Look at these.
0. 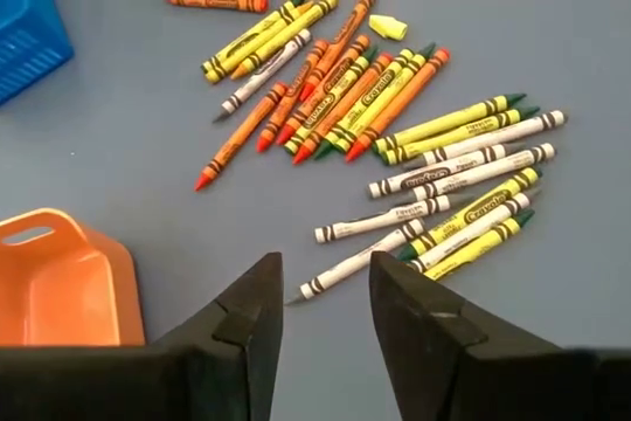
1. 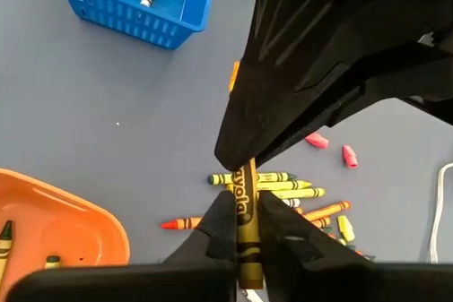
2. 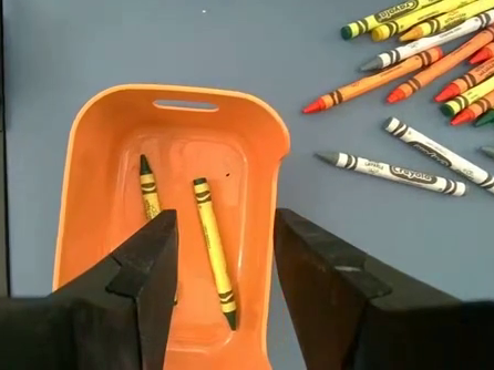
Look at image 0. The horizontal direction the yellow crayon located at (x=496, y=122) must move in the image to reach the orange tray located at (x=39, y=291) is left.
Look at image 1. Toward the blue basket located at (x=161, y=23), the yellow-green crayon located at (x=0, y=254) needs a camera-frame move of 10 centimeters right, 17 centimeters up and 4 centimeters forward.
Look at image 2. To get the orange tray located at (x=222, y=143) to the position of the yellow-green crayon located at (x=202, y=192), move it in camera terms 1 centimeter left, 3 centimeters down and 1 centimeter back.
